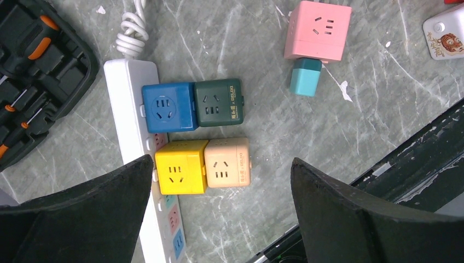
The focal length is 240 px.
Q: How far should the hand move laterally to line up with the teal rectangular plug, in m?
A: Right 0.098 m
Q: Along the approach direction, how far must the gripper still advance to reach the pink cube-shaped socket block at (319, 19), in m?
A: Around 0.187 m
Q: Lateral offset, tool tip to the pink cube-shaped socket block at (319, 19), in m?
A: Right 0.104 m
Q: How far must the jaws travel forward to reach the level of the teal rectangular plug, in m?
A: Around 0.163 m
